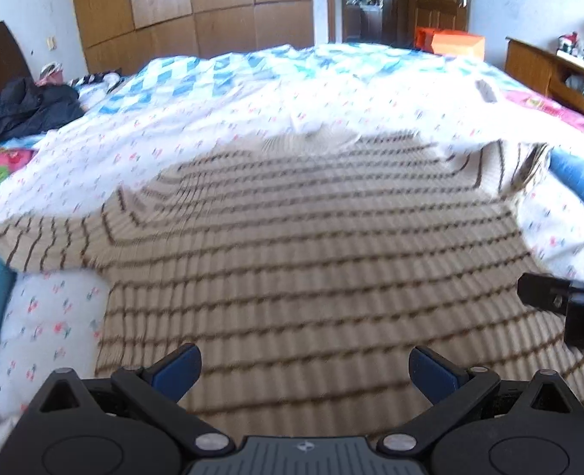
Work out how far the spot at column 521, row 154 is from the camera's viewpoint. Give it in centimeters. Format: JSON
=> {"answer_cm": 31.7}
When you look at this picture and think about how far things are from the camera, which would you say is nearer, the spot at column 158, row 403 or the spot at column 182, row 210? Format: JSON
=> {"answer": "spot at column 158, row 403"}
Between the spot at column 462, row 337 and the spot at column 129, row 149, what's the distance? Give it in centimeters. Format: JSON
=> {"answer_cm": 50.2}
Give the depth of the spot at column 274, row 36 relative to the camera. Give it in centimeters. Format: JSON
=> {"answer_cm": 199.2}
Which of the spot at column 129, row 149 and the spot at column 172, row 328 is at the greater distance from the camera? Format: JSON
=> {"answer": "spot at column 129, row 149"}
Looking at this photo, what's the depth of the spot at column 462, row 337? Give it in centimeters. Format: JSON
=> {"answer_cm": 18.7}
